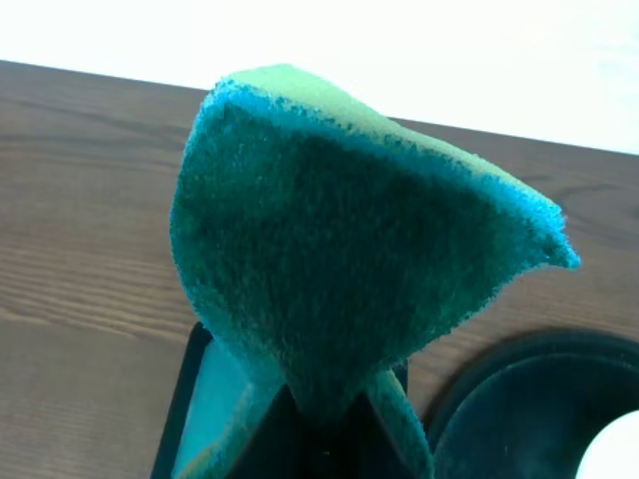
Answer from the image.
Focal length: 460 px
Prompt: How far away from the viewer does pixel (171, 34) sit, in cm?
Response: 57.1 cm

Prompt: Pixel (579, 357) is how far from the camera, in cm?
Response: 44.9 cm

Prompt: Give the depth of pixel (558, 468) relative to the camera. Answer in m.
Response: 0.393 m

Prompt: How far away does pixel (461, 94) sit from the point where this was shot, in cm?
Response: 58.4 cm

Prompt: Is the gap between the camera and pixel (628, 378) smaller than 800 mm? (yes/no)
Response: yes

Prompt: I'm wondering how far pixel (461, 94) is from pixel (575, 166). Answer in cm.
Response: 18.3 cm

